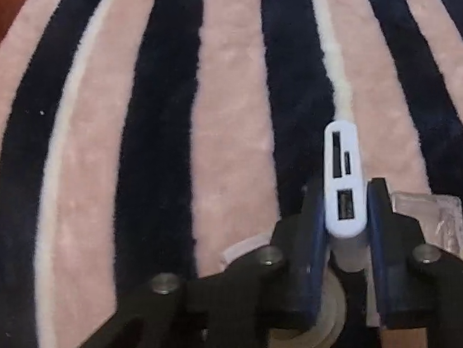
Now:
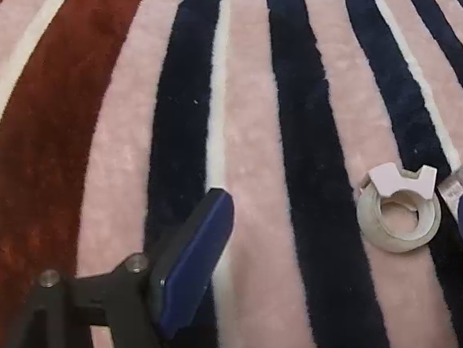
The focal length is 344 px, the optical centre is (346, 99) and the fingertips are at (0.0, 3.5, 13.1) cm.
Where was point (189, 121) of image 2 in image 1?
[33, 136]
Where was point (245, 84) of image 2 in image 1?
[99, 87]
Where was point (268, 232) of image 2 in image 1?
[89, 286]
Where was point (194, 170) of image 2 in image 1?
[31, 196]
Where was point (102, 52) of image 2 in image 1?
out of view
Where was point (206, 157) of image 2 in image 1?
[42, 181]
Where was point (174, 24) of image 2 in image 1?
[55, 12]
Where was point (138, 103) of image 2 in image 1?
out of view
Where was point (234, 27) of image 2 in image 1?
[113, 11]
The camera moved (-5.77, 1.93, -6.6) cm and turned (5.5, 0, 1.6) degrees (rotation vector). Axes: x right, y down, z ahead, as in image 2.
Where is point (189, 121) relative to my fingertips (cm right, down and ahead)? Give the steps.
In image 1: (33, 136)
Lens distortion: too large to triangulate
Depth ≈ 17.1 cm
Right of the camera ≈ -8.4 cm
Down from the camera ≈ 1.2 cm
Offset = (right, down, depth) - fingertips = (-8.4, 1.2, 17.1) - (0.0, 3.5, 13.1) = (-8.4, -2.3, 4.0) cm
If I closed now, would that point be between the fingertips? no
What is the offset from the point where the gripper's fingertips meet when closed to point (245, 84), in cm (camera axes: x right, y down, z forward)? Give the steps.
In image 1: (99, 87)
Lens distortion: too large to triangulate
Depth ≈ 19.9 cm
Right of the camera ≈ -6.0 cm
Down from the camera ≈ -0.9 cm
Offset = (right, down, depth) - fingertips = (-6.0, -0.9, 19.9) - (0.0, 3.5, 13.1) = (-6.0, -4.4, 6.8) cm
If I closed now, would that point be between the fingertips? no
